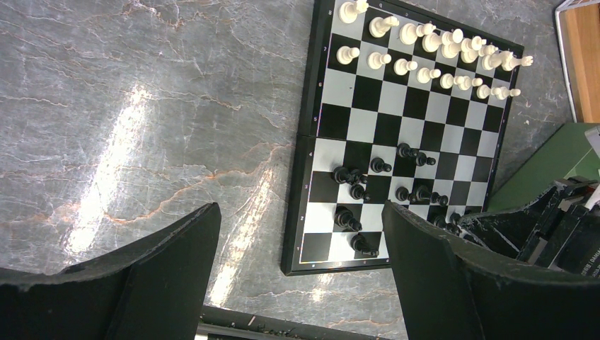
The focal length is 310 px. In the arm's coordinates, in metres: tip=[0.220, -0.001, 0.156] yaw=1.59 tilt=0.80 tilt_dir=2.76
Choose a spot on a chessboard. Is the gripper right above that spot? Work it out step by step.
Chessboard: at (371, 110)
Going straight down, the gripper lands at: (241, 166)
Error right in the image ~ 0.129 m
Error up in the image ~ 0.054 m
Image right, in the arm's axes = (cos(yaw), sin(yaw)) = (cos(1.59), sin(1.59)) = (-0.019, 1.000)
Image up, in the arm's axes = (-sin(yaw), cos(yaw)) = (-1.000, -0.019)
Move = error right * image right + error up * image up = 0.129 * (-0.019, 1.000) + 0.054 * (-1.000, -0.019) = (-0.056, 0.128) m
Goal = tip + move = (0.220, -0.001) + (-0.056, 0.128) = (0.164, 0.127) m
Length of the move = sqrt((-0.056)**2 + 0.128**2) = 0.140 m
Lined up (within 0.02 m)? 0.140 >= 0.02, so no
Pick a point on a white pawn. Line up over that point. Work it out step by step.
White pawn: at (378, 59)
Going straight down, the gripper lands at: (241, 166)
Error right in the image ~ 0.130 m
Error up in the image ~ 0.102 m
Image right, in the arm's axes = (cos(yaw), sin(yaw)) = (cos(1.59), sin(1.59)) = (-0.019, 1.000)
Image up, in the arm's axes = (-sin(yaw), cos(yaw)) = (-1.000, -0.019)
Move = error right * image right + error up * image up = 0.130 * (-0.019, 1.000) + 0.102 * (-1.000, -0.019) = (-0.104, 0.128) m
Goal = tip + move = (0.220, -0.001) + (-0.104, 0.128) = (0.116, 0.127) m
Length of the move = sqrt((-0.104)**2 + 0.128**2) = 0.165 m
Lined up to begin with (within 0.02 m)? 0.165 >= 0.02, so no
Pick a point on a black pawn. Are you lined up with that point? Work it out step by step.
Black pawn: at (380, 166)
Going straight down, the gripper lands at: (241, 166)
Error right in the image ~ 0.142 m
Error up in the image ~ -0.005 m
Image right, in the arm's axes = (cos(yaw), sin(yaw)) = (cos(1.59), sin(1.59)) = (-0.019, 1.000)
Image up, in the arm's axes = (-sin(yaw), cos(yaw)) = (-1.000, -0.019)
Move = error right * image right + error up * image up = 0.142 * (-0.019, 1.000) + (-0.005) * (-1.000, -0.019) = (0.002, 0.142) m
Goal = tip + move = (0.220, -0.001) + (0.002, 0.142) = (0.222, 0.141) m
Length of the move = sqrt(0.002**2 + 0.142**2) = 0.142 m
Lined up (within 0.02 m)? 0.142 >= 0.02, so no
